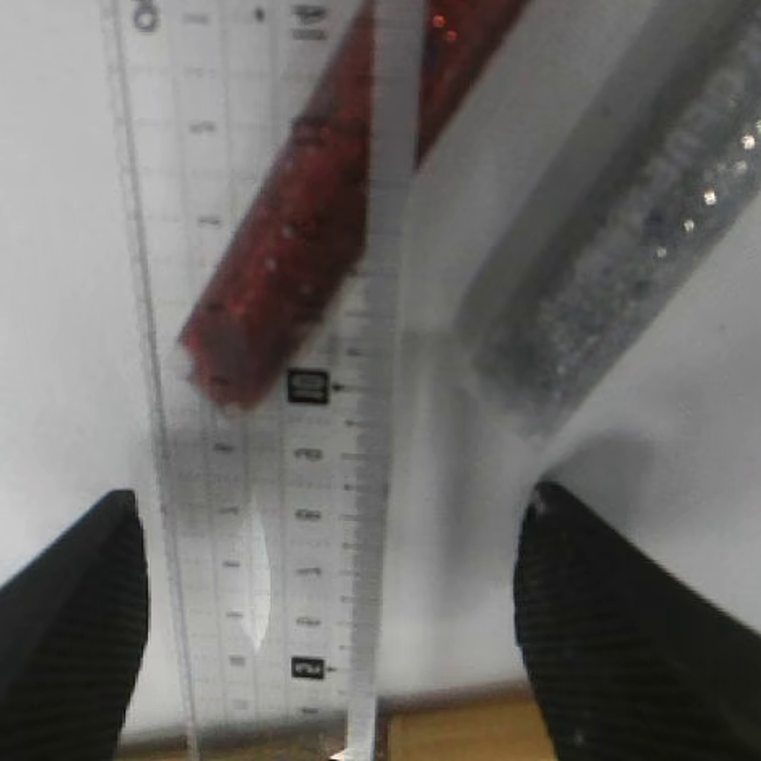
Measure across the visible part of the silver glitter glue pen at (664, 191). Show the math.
Physical span ≈ 1.4 cm
Edges: (618, 151), (718, 238)
Apparent span = √((718 - 618)² + (238 - 151)²) = 133 px
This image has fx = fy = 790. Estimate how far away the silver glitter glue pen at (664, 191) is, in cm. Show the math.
Depth = focal length × physical span / apparent span = 790 × 1.4 / 133 = 8.3 cm
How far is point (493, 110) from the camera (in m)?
0.091
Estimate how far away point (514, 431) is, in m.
0.113
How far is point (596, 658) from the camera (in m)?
0.090
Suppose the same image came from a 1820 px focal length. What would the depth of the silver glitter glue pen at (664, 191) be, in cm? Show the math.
Depth = focal length × physical span / apparent span = 1820 × 1.4 / 133 = 19.2 cm
